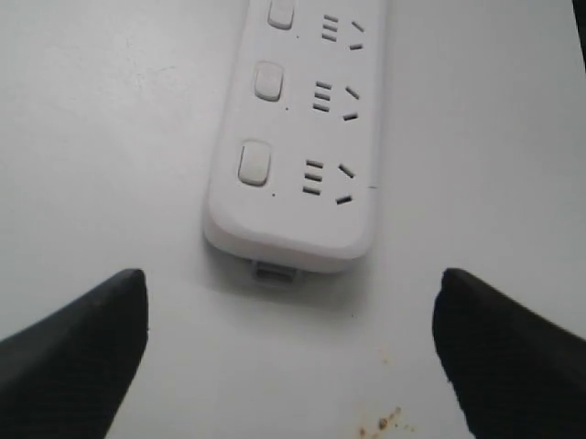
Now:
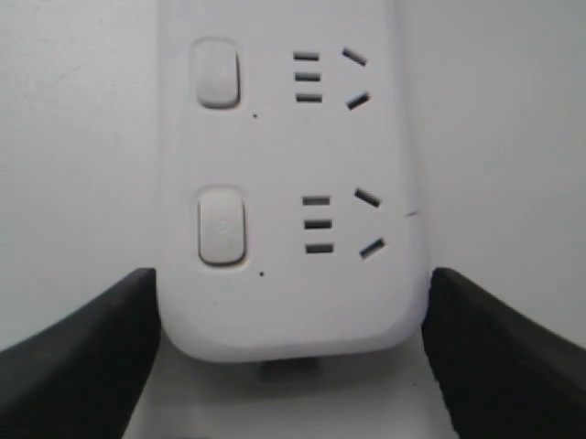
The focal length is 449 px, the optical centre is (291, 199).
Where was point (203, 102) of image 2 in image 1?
[257, 94]
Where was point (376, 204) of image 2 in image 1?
[351, 176]
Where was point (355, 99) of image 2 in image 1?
[349, 115]
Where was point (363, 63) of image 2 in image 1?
[357, 98]
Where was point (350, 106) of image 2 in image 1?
[345, 119]
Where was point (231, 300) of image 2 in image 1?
[252, 203]
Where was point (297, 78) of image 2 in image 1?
[316, 95]
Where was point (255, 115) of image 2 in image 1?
[286, 108]
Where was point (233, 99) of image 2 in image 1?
[276, 96]
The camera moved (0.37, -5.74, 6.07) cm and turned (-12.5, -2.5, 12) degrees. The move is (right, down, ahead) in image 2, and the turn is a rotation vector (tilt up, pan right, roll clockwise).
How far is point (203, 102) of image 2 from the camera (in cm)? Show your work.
In image 1: (257, 94)
Lens distortion: small
Corrected for the turn = (257, 94) rotated by (12.5, 2.5, -12) degrees = (241, -7)
Parallax in y = -7 − 102 = -109 px
Pixels from centre = -7 − 199 = -206 px
Depth = (focal length × move down − pixels from centre × move ahead) ÷ parallax = (449 × (-5.74) − (-206) × 6.07) ÷ (-109) = (-2577.26 − (-1250.42)) ÷ (-109) = -1326.84 ÷ (-109) = 12.2 cm
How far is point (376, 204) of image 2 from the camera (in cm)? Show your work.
In image 1: (351, 176)
Lens distortion: small
Corrected for the turn = (351, 176) rotated by (12.5, 2.5, -12) degrees = (357, 60)
Parallax in y = 60 − 204 = -144 px
Pixels from centre = 60 − 199 = -139 px
Depth = (focal length × move down − pixels from centre × move ahead) ÷ parallax = (449 × (-5.74) − (-139) × 6.07) ÷ (-144) = (-2577.26 − (-843.73)) ÷ (-144) = -1733.53 ÷ (-144) = 12.0 cm
